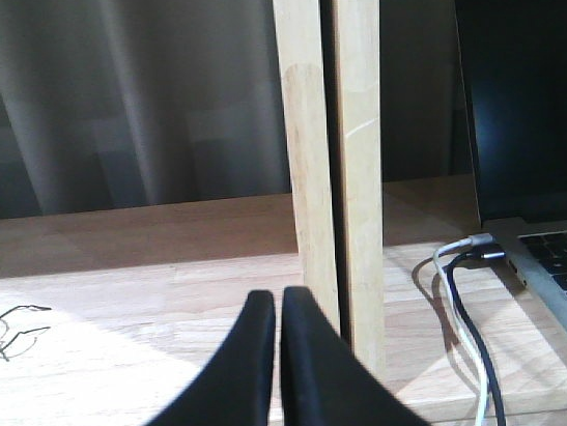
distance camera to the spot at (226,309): 39.5 cm
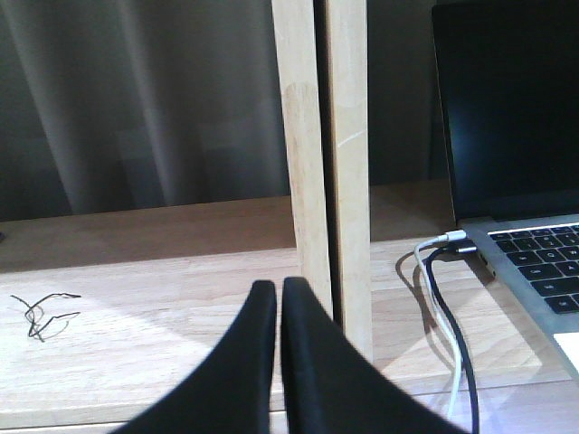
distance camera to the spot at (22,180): 65.1 cm
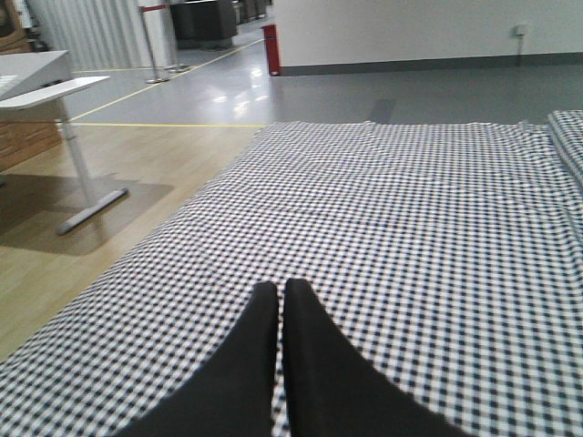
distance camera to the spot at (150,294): 89.9 cm
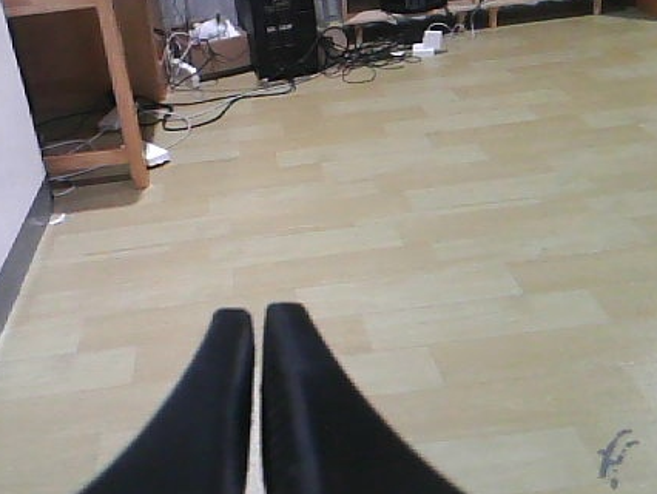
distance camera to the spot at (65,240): 203.3 cm
